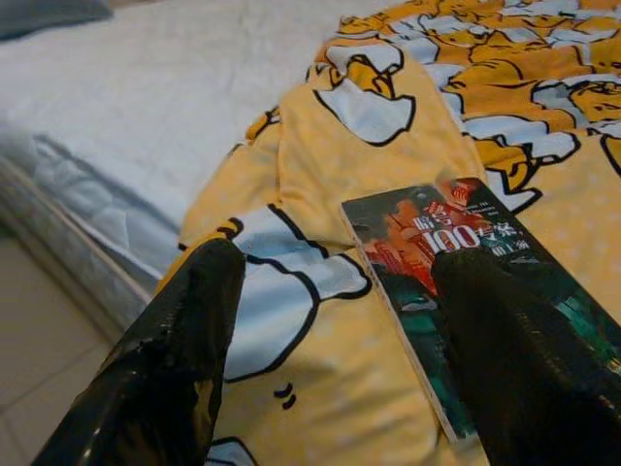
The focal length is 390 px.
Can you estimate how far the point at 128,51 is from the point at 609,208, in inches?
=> 35 inches
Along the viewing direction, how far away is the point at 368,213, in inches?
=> 13 inches
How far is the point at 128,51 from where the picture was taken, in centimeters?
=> 82 centimeters
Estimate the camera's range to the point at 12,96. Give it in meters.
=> 0.67 meters
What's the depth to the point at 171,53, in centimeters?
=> 80 centimeters
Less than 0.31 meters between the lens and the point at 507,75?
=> no
